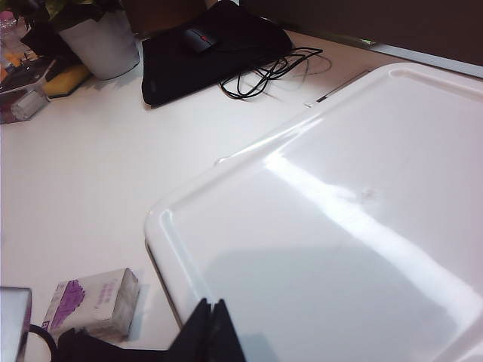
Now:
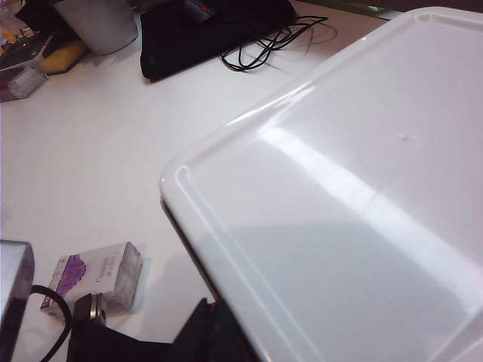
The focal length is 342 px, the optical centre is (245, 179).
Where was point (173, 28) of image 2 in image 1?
[174, 55]
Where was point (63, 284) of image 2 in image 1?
[62, 310]
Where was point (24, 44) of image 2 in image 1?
[27, 68]
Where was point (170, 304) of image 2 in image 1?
[167, 331]
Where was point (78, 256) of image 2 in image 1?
[76, 281]
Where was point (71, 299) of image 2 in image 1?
[69, 324]
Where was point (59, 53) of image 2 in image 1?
[61, 77]
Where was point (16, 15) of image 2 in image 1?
[21, 39]
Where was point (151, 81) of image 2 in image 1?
[152, 107]
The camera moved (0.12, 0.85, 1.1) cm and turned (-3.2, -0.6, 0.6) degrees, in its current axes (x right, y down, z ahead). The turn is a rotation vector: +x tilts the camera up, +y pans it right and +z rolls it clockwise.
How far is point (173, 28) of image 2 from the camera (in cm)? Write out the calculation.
In image 1: (174, 55)
Lens distortion: small
Without the rotation = (174, 55) rotated by (3.2, 0.6, -0.6) degrees = (175, 34)
Disparity in y = 34 − 28 = 6 px, too small to triangulate
Depth by eye ≈ 70.1 cm
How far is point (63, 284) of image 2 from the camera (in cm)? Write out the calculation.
In image 1: (62, 310)
Lens distortion: small
Without the rotation = (62, 310) rotated by (3.2, 0.6, -0.6) degrees = (71, 290)
Disparity in x = 71 − 63 = 8 px, too small to triangulate
Depth by eye ≈ 30.2 cm
